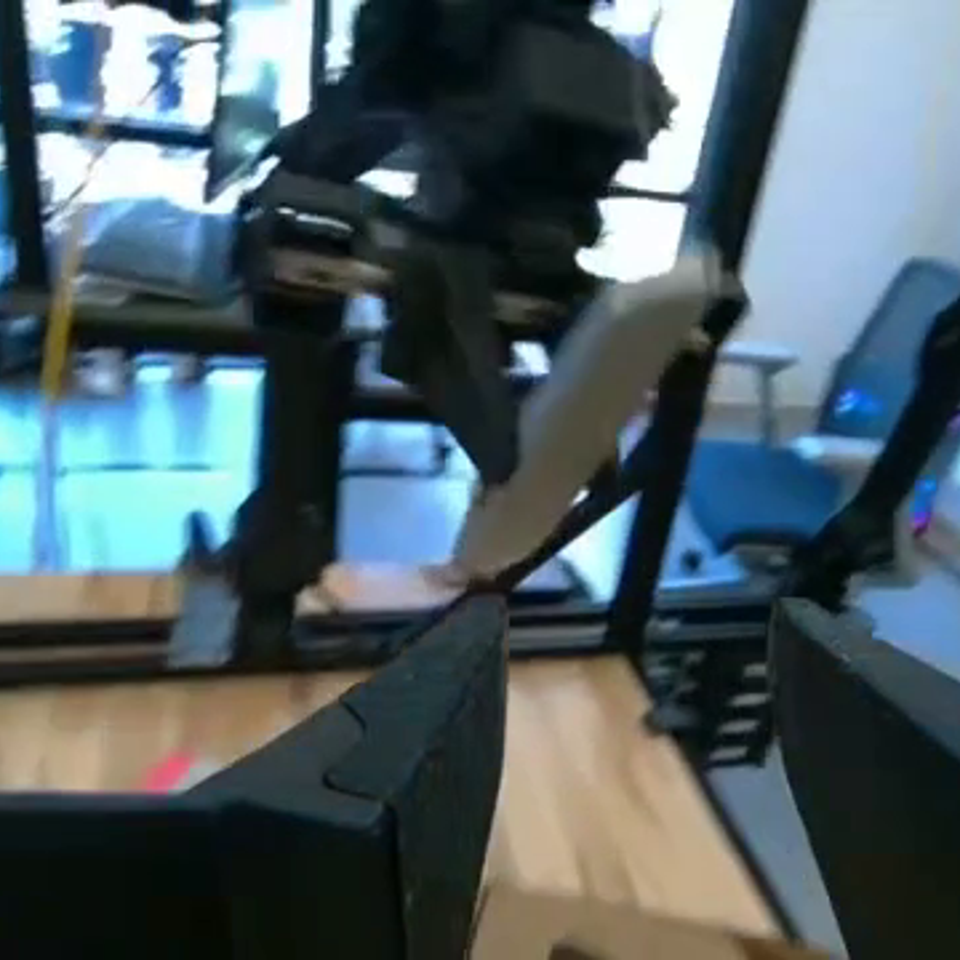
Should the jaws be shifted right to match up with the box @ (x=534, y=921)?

No

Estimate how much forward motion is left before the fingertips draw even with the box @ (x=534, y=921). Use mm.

The box @ (x=534, y=921) is 146 mm ahead.

